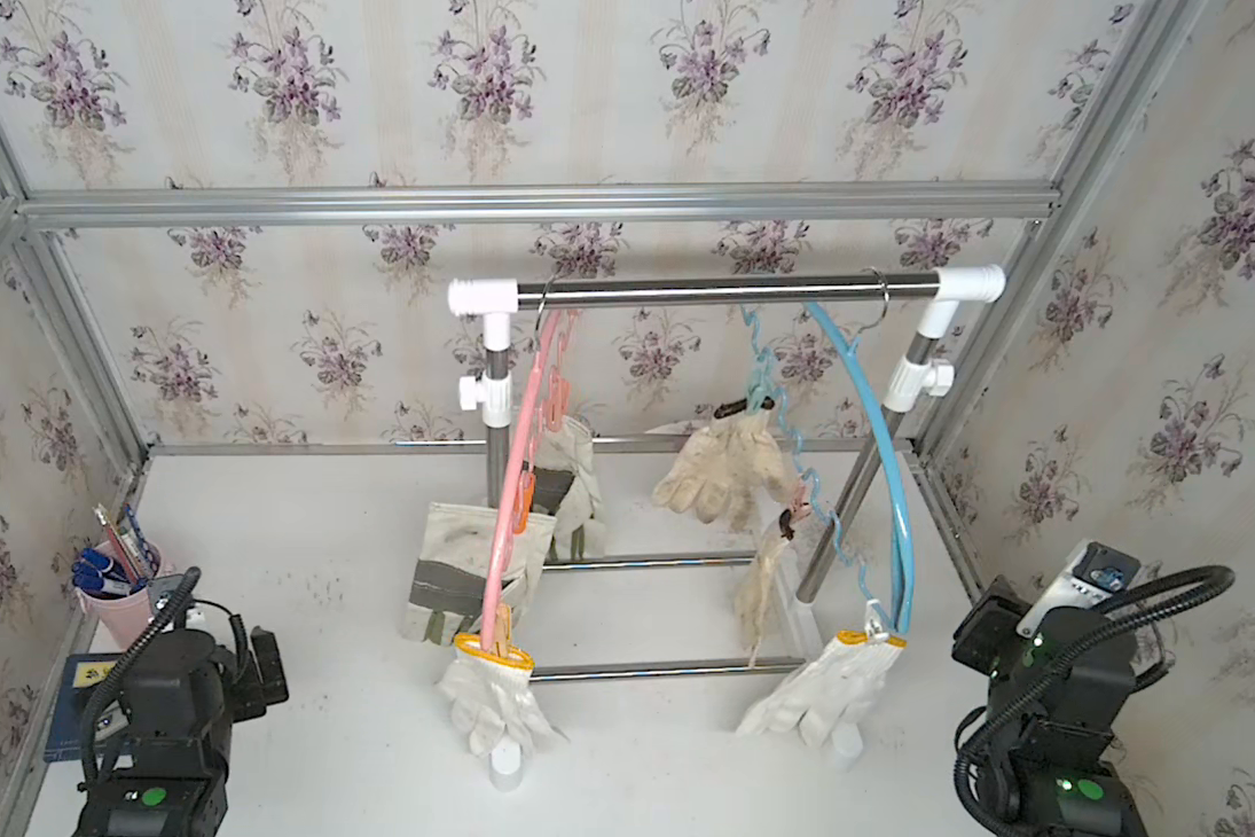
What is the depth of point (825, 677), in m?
0.820
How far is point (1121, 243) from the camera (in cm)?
91.6
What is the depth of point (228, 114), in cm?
91.5
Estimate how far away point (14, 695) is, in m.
0.984
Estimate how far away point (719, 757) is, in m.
0.924
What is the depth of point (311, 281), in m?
1.074
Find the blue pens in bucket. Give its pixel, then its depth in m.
(124, 563), 0.980 m
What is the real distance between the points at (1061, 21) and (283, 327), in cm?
93.9
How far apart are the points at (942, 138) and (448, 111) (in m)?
0.554
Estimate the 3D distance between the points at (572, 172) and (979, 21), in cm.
43.6
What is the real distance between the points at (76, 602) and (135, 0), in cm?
63.1
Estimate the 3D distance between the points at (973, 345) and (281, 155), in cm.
92.2
